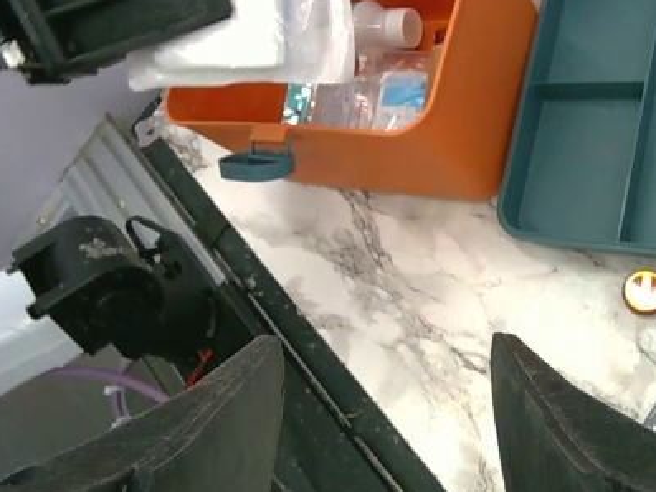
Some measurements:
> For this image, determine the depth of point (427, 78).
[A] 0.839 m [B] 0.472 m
B
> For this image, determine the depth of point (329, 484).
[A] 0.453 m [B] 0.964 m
A
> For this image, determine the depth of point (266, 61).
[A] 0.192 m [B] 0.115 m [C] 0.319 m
C
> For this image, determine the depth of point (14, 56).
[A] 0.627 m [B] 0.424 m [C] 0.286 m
C
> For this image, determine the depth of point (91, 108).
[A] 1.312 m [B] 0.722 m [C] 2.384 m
B
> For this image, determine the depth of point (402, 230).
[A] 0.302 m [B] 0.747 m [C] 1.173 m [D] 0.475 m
D
